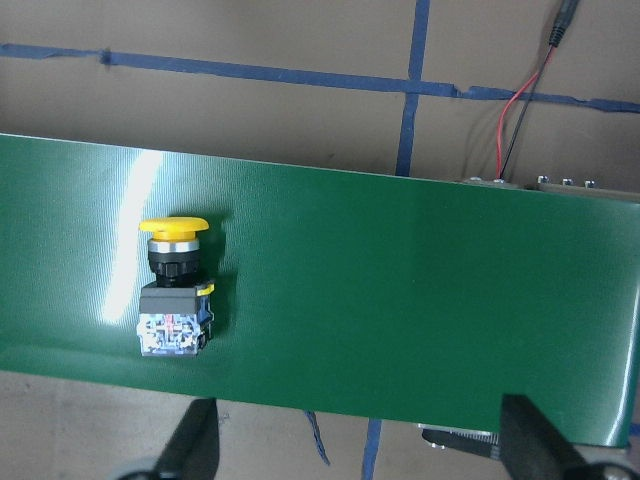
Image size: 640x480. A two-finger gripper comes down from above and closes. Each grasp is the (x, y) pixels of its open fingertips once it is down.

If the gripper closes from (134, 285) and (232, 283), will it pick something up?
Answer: Yes

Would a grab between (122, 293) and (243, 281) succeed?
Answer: Yes

